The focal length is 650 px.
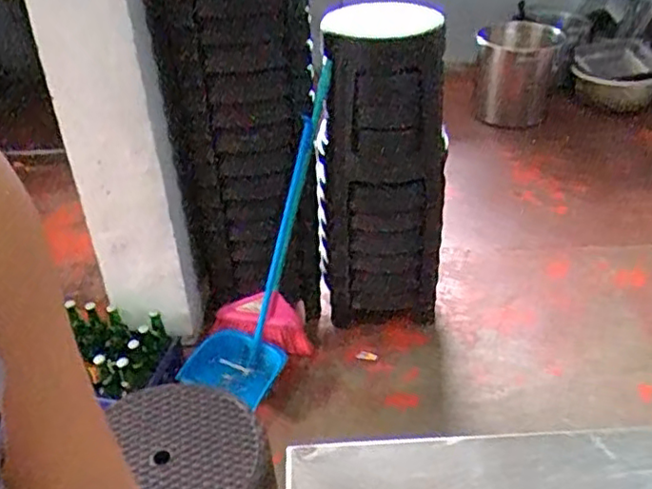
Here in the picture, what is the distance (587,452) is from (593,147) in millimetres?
1859

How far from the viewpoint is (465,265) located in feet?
7.620

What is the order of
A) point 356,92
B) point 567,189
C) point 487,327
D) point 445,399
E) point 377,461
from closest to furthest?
point 377,461 < point 356,92 < point 445,399 < point 487,327 < point 567,189

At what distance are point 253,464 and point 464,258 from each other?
154.9cm

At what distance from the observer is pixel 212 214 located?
1860 millimetres

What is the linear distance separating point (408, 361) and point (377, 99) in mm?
796

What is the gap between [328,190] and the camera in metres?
1.947

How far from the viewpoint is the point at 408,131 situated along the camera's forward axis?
1682mm

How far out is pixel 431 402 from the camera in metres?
1.825

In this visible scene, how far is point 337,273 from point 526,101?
130.2cm

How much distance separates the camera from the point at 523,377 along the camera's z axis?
5.900 ft

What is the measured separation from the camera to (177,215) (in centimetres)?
186.4

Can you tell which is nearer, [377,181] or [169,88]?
[169,88]

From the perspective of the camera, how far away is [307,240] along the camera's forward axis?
2.067 metres

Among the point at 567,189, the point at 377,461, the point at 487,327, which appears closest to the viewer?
the point at 377,461

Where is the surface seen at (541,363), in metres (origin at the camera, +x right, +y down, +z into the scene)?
(0.600, 0.333, 1.813)

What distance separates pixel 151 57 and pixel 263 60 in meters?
0.353

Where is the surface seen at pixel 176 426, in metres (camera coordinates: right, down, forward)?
(-0.234, 0.285, 1.016)

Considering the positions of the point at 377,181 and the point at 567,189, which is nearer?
the point at 377,181

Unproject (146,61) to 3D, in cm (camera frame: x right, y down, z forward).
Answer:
(-46.7, -47.6, 168.9)

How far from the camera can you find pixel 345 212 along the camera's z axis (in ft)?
6.493

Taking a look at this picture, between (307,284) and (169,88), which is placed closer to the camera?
(169,88)

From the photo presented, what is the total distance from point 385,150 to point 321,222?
1.178 feet
